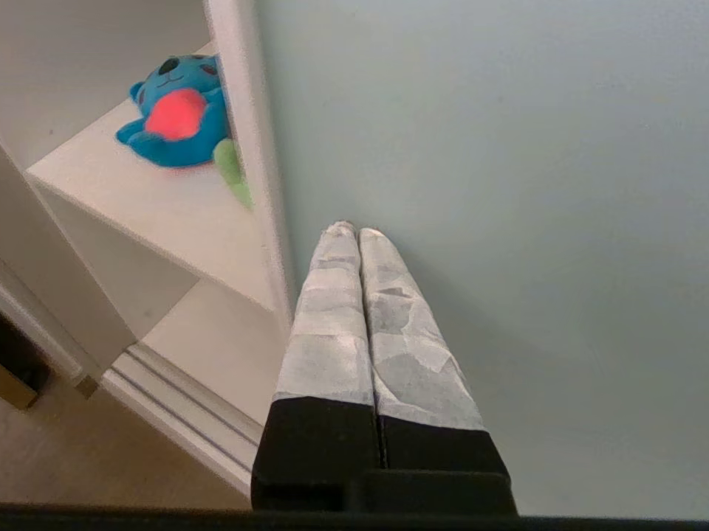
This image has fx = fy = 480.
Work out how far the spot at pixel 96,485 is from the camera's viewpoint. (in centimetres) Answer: 85.0 cm
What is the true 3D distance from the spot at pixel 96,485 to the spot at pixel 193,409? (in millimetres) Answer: 233 mm
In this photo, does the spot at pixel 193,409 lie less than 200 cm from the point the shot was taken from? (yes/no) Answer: yes
